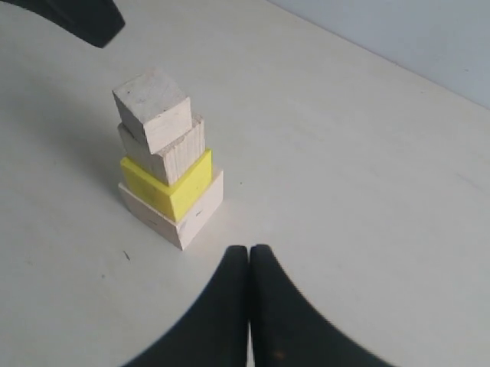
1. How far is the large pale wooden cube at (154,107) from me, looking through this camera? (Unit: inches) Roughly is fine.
It's roughly 10 inches from the lens.
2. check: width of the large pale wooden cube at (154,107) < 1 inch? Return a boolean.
false
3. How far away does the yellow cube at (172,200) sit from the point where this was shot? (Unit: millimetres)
Depth: 337 millimetres.
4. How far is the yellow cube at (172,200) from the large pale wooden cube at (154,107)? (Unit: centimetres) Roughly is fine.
Around 10 centimetres, point to point.
